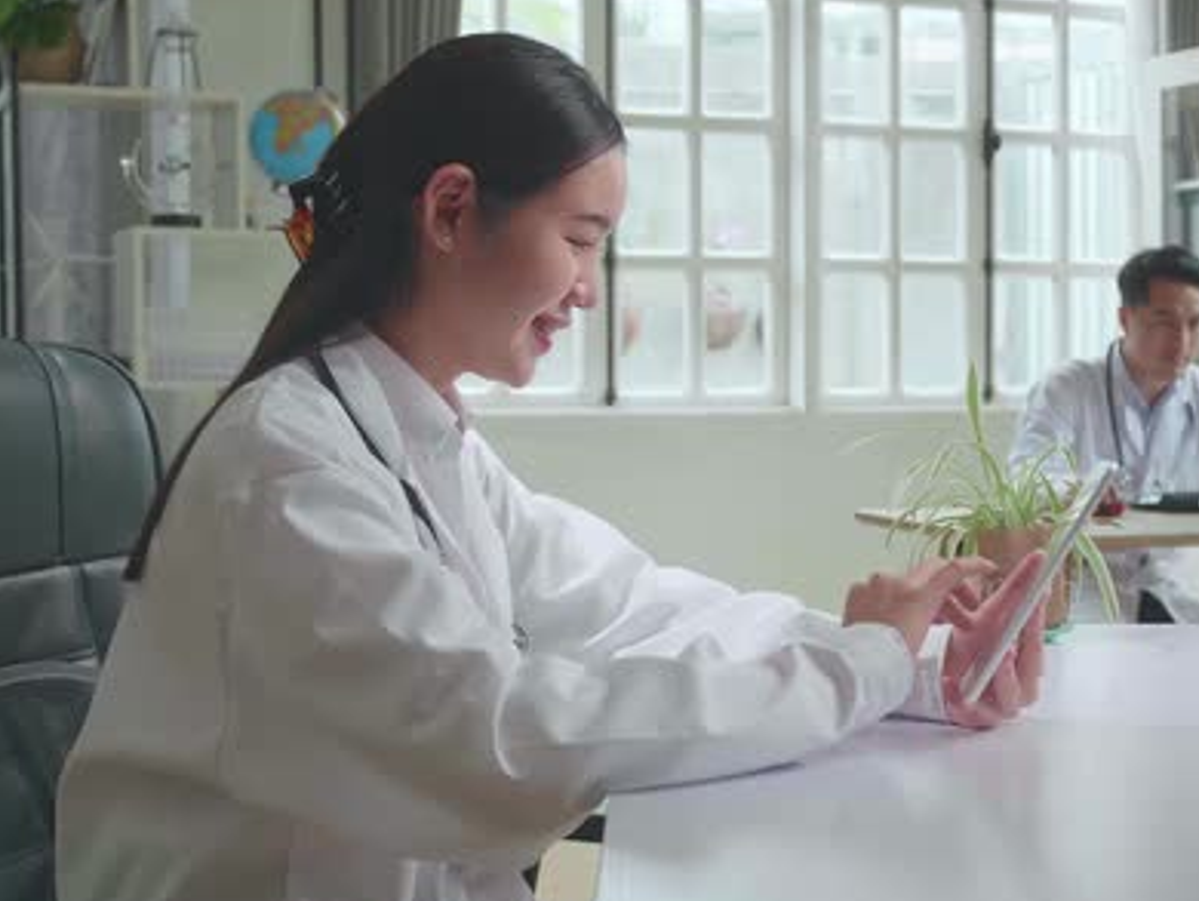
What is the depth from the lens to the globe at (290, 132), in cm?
417.2
